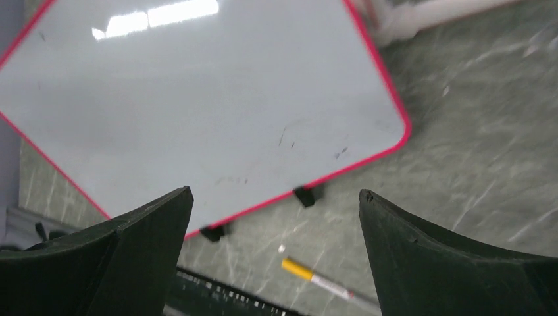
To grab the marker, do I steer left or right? It's right for the marker.
